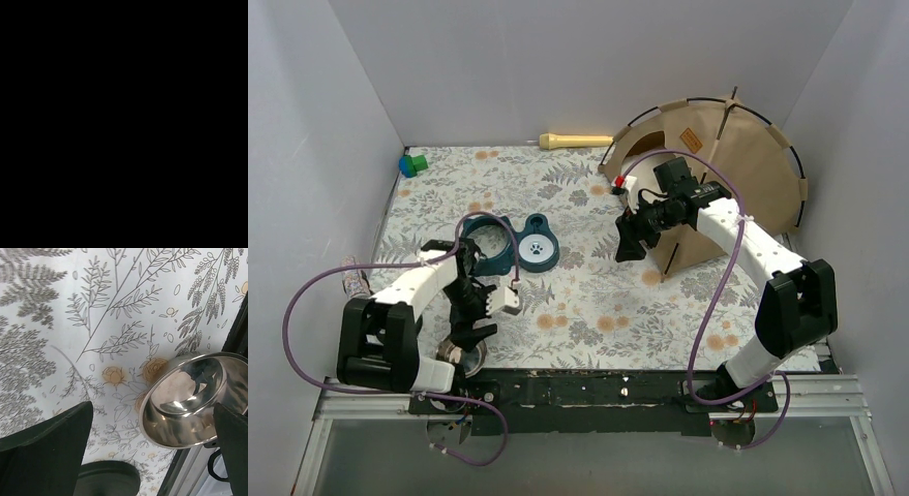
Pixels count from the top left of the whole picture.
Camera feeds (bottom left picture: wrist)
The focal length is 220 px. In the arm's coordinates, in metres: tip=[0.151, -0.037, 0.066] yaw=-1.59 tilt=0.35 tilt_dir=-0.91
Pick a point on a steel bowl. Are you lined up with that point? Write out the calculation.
Steel bowl: at (198, 399)
Spot straight below the gripper: (137, 365)
Gap right in the picture ≈ 0.064 m
Gap up in the picture ≈ -0.051 m
Picture right, in the arm's axes = (cos(yaw), sin(yaw)) = (cos(-1.59), sin(-1.59)) = (-0.019, -1.000)
Picture up, in the arm's axes = (-sin(yaw), cos(yaw)) = (1.000, -0.019)
Move = gap right × picture right + gap up × picture up = 0.064 × (-0.019, -1.000) + (-0.051) × (1.000, -0.019) = (-0.052, -0.063) m
New position = tip + move = (0.151, -0.037) + (-0.052, -0.063) = (0.099, -0.100) m
Distance to move = √((-0.052)² + (-0.063)²) = 0.082 m
Lined up (within 0.02 m)? 0.082 ≥ 0.02, so no
